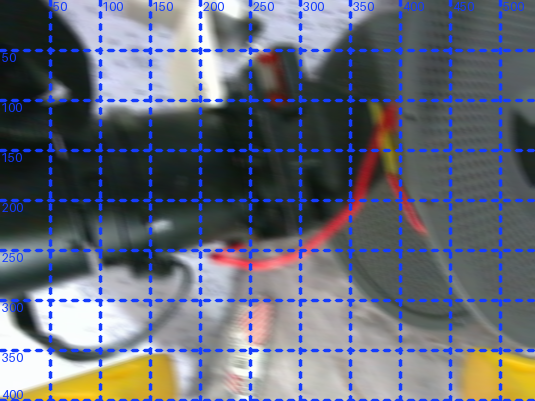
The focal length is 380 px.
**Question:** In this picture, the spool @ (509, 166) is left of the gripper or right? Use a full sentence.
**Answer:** The spool @ (509, 166) is positioned to the gripper's right.

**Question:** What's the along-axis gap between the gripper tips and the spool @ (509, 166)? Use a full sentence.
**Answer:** The approach-axis offset between the TCP and the spool @ (509, 166) is 3.4 inches.

